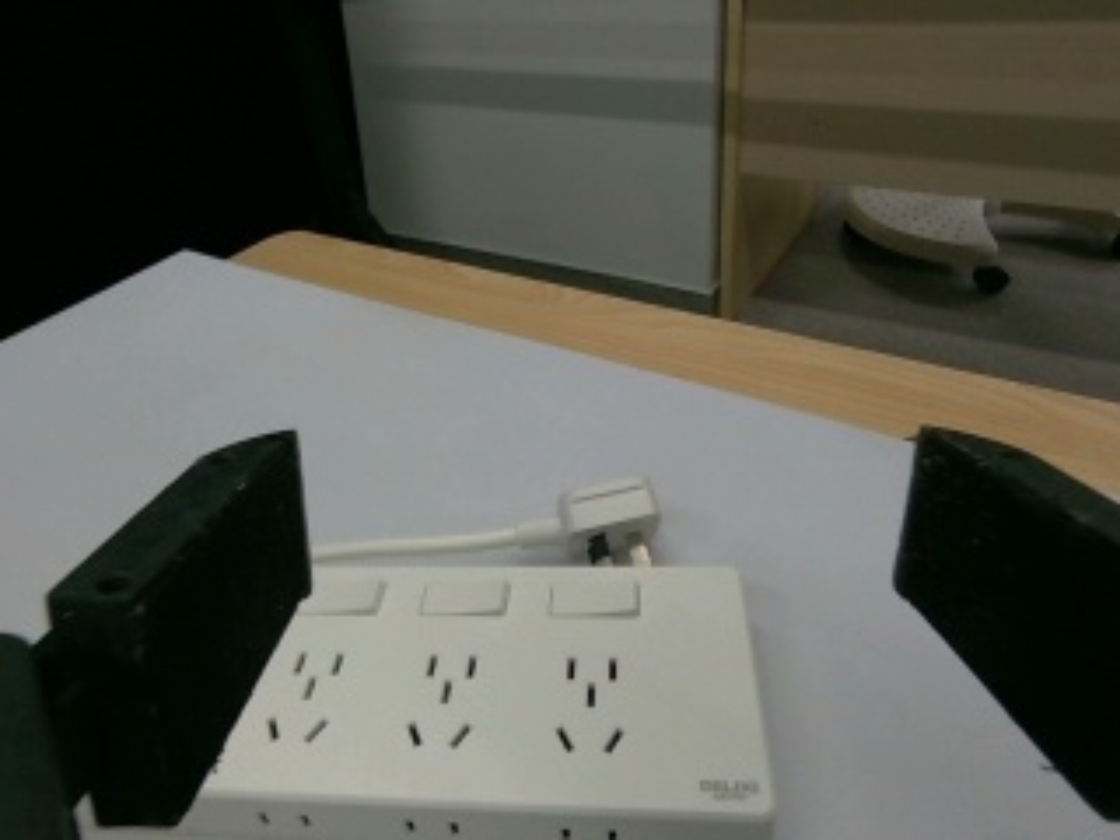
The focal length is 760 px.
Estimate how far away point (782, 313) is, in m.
1.604
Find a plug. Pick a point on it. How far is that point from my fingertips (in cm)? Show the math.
Where the fingertips would meet: pixel (597, 463), depth ~ 11.2 cm
Plug: pixel (607, 512), depth ~ 27.5 cm
Forward = object depth - fingertip depth = 27.5 - 11.2 = 16.3 cm
Right of the fingertips ~ 1.6 cm
Down from the fingertips ~ 2.7 cm
Straight-line distance = sqrt(forward**2 + right**2 + down**2) = sqrt(16.3**2 + 1.6**2 + 2.7**2) = 16.6 cm
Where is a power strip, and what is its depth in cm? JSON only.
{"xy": [516, 705], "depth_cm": 22.4}
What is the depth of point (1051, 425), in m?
0.363
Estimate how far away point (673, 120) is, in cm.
139.8
